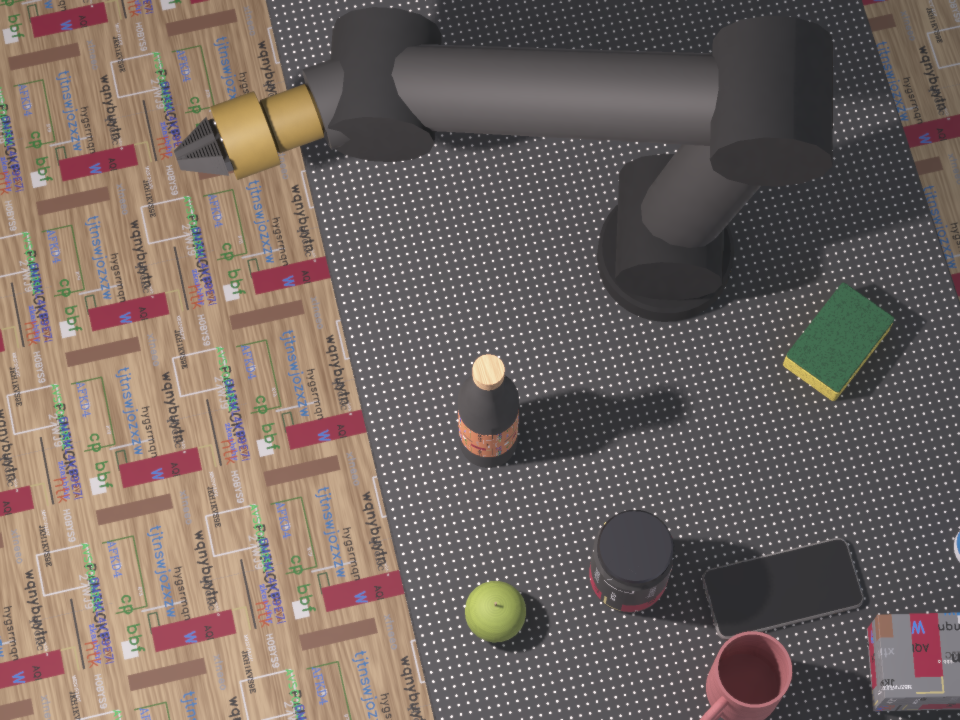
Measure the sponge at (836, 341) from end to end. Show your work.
Real size: about 10.8 cm
Edges: (806, 382), (869, 300)
Apparent size = sqrt((869 - 806)^2 + (382 - 300)^2) = 103 px
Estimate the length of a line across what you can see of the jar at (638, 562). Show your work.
Real size: about 7.7 cm
Edges: (593, 548), (669, 573)
Apparent size = sqrt((669 - 593)^2 + (573 - 548)^2) = 80 px
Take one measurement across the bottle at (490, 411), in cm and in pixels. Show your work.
Real size: about 5.8 cm
Edges: (458, 411), (518, 411)
Apparent size = 518 - 458 = 60 px
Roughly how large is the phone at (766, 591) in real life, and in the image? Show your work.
Real size: about 15.3 cm
Edges: (709, 606), (855, 570)
Apparent size = sqrt((855 - 709)^2 + (606 - 570)^2) = 150 px
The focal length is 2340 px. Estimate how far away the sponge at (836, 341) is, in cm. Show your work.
Depth = focal length * real size / apparent size = 2340 * 10.8 / 103 = 245.4 cm
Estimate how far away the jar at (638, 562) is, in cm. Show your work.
Depth = focal length * real size / apparent size = 2340 * 7.7 / 80 = 225.2 cm
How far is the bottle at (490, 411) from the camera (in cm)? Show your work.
Depth = focal length * real size / apparent size = 2340 * 5.8 / 60 = 226.2 cm
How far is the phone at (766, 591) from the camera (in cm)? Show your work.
Depth = focal length * real size / apparent size = 2340 * 15.3 / 150 = 238.7 cm
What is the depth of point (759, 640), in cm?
227.1
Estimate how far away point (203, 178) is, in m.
3.234
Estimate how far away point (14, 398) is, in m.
3.132
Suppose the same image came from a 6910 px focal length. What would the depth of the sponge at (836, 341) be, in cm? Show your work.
Depth = focal length * real size / apparent size = 6910 * 10.8 / 103 = 724.5 cm
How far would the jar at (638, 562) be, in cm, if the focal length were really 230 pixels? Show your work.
Depth = focal length * real size / apparent size = 230 * 7.7 / 80 = 22.1 cm
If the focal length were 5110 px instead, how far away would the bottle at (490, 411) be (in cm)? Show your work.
Depth = focal length * real size / apparent size = 5110 * 5.8 / 60 = 494.0 cm
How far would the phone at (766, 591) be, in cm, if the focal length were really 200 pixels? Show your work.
Depth = focal length * real size / apparent size = 200 * 15.3 / 150 = 20.4 cm
